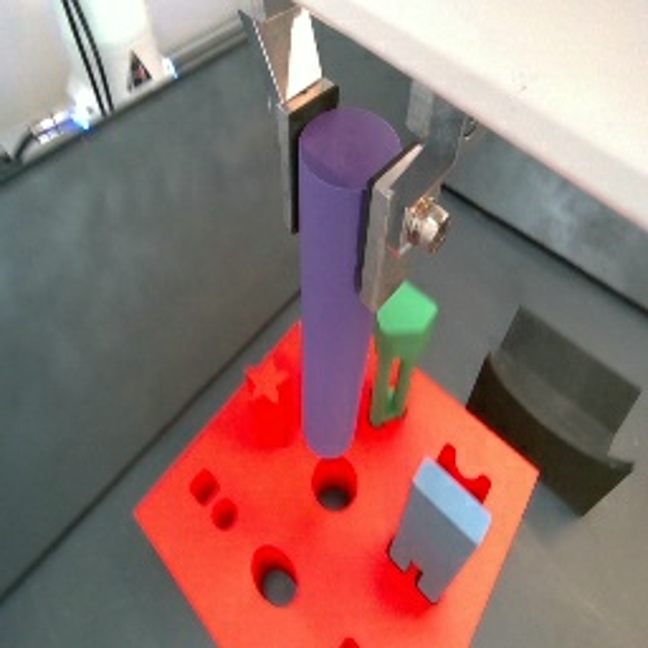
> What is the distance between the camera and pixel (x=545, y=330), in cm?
40.8cm
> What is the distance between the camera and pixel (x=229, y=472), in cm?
32.5cm
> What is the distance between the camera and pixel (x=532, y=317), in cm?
41.4cm
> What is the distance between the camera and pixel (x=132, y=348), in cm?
37.7cm
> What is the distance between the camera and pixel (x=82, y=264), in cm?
35.5cm
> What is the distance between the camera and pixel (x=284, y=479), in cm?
32.0cm
